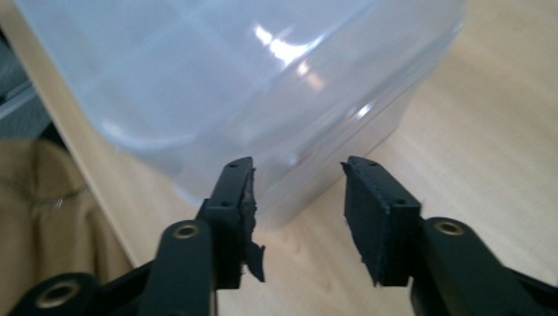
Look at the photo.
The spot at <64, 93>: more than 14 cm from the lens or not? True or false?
True.
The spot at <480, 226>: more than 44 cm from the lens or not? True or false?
False.
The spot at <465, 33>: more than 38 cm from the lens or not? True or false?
False.
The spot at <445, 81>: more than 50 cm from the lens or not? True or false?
False.
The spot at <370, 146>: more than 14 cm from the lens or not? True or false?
True.
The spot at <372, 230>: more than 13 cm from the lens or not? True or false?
False.
